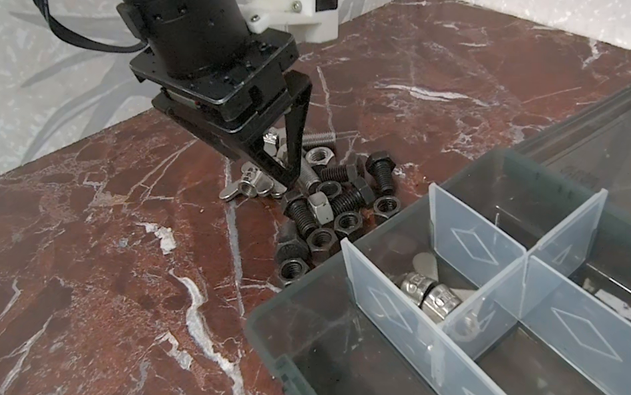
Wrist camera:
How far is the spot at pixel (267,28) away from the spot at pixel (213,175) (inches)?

Approximately 6 inches.

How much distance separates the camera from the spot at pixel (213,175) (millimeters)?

It's 421 millimeters away.

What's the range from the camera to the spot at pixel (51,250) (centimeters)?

Its depth is about 39 centimeters.

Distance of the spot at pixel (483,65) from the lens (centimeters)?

About 48 centimeters.

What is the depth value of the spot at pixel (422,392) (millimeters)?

The camera is 231 millimeters from the spot at pixel (422,392).

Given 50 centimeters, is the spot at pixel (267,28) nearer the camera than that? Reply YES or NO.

YES.

